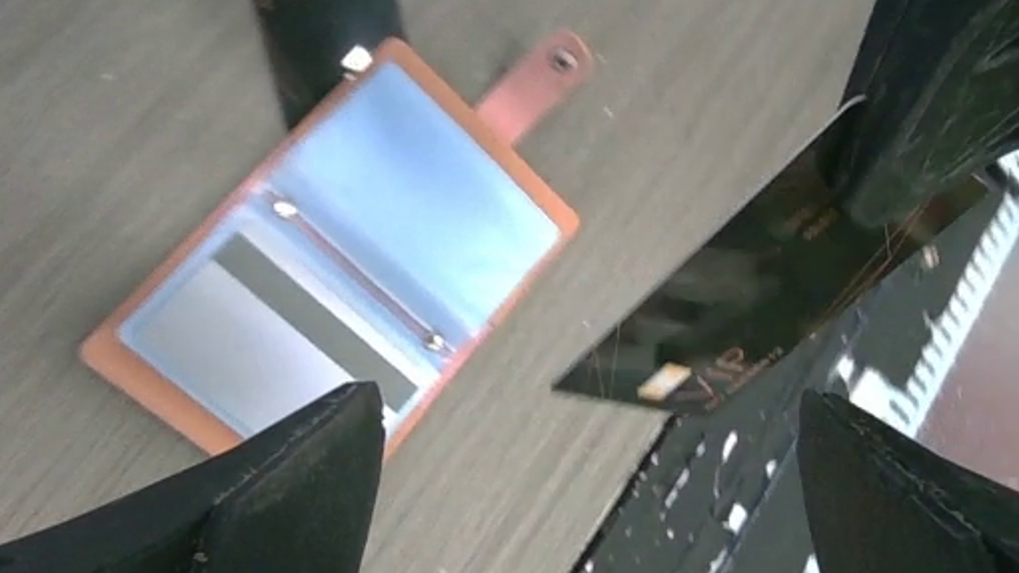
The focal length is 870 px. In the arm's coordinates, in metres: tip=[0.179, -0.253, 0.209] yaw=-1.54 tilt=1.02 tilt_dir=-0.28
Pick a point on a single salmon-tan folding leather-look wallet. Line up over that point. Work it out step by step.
Single salmon-tan folding leather-look wallet: at (422, 190)
Going straight down, the gripper lands at: (353, 375)
Error right in the image ≈ 0.022 m
Error up in the image ≈ 0.069 m
Image right, in the arm's axes = (cos(yaw), sin(yaw)) = (cos(-1.54), sin(-1.54)) = (0.031, -1.000)
Image up, in the arm's axes = (-sin(yaw), cos(yaw)) = (1.000, 0.031)
Move = error right · image right + error up · image up = 0.022 · (0.031, -1.000) + 0.069 · (1.000, 0.031) = (0.070, -0.020) m
Target = tip + move = (0.179, -0.253) + (0.070, -0.020) = (0.249, -0.273) m
Distance to move = √(0.070² + (-0.020)²) = 0.073 m
Lined up before the move (within 0.02 m)? 0.073 ≥ 0.02, so no
